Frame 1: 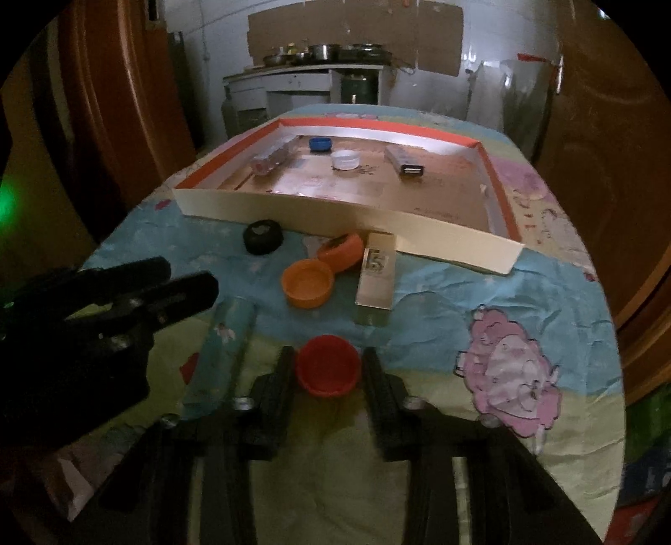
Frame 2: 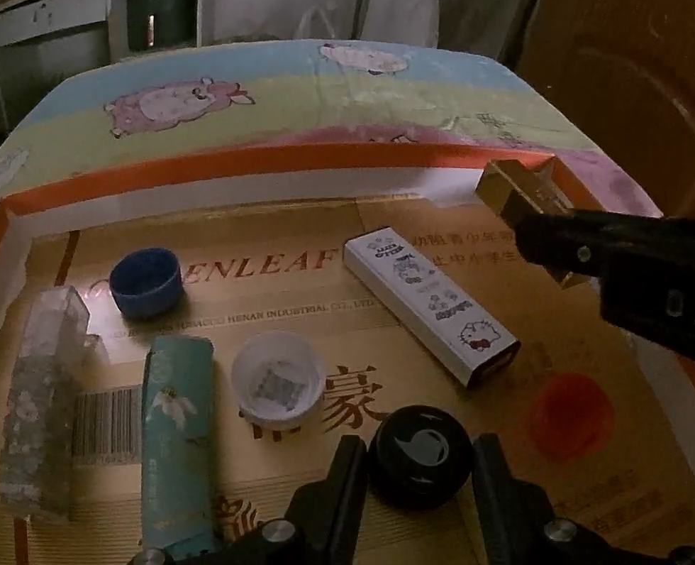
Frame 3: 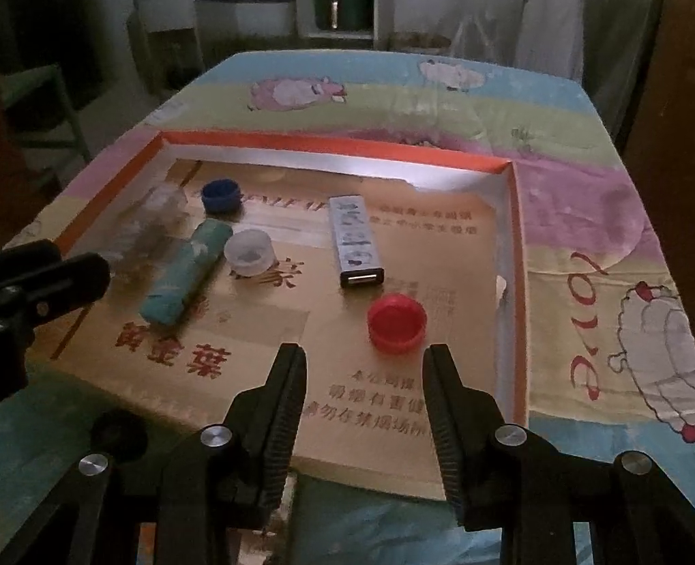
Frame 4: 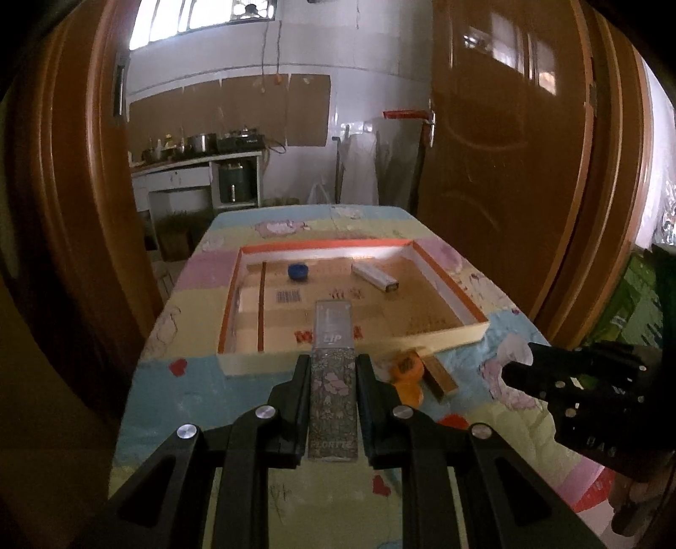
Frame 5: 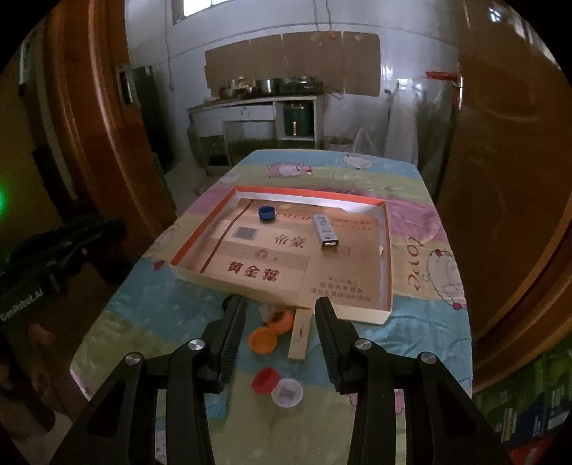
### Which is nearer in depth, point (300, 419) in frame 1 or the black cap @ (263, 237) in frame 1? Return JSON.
{"value": "point (300, 419) in frame 1"}

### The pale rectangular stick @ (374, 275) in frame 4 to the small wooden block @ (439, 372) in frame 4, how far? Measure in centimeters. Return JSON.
{"value_cm": 17.8}

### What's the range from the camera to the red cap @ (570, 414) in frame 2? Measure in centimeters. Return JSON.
{"value_cm": 12.9}

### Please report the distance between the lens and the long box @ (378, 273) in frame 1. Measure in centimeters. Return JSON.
{"value_cm": 14.3}

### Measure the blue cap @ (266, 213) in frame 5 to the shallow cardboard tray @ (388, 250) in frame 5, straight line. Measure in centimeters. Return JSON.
{"value_cm": 22.4}

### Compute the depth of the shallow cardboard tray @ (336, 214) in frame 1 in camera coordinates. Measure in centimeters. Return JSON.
{"value_cm": 17.1}

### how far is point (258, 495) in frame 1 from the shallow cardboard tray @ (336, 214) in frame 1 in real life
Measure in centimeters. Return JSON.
{"value_cm": 17.0}

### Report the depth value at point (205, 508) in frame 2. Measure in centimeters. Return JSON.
{"value_cm": 10.3}

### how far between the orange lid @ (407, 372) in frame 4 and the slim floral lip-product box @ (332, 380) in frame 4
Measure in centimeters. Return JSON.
{"value_cm": 14.4}

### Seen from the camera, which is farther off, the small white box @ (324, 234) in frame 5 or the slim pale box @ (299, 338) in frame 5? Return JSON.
{"value": "small white box"}

